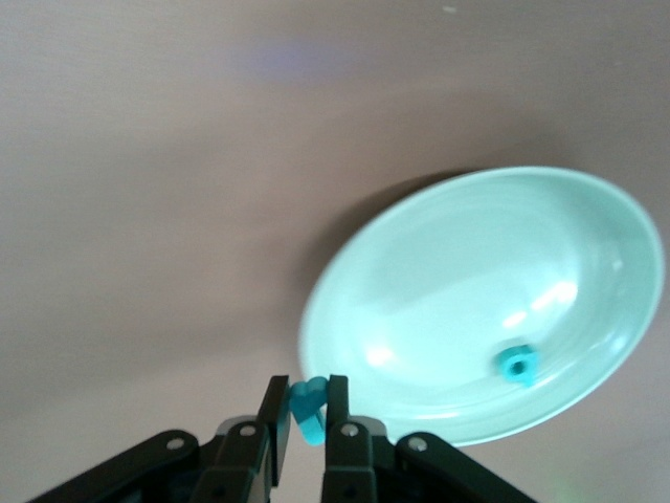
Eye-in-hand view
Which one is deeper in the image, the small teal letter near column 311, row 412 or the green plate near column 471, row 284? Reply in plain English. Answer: It would be the green plate.
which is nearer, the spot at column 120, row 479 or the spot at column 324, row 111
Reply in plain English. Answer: the spot at column 120, row 479
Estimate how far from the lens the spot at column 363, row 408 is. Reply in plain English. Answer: That's 26.2 centimetres.
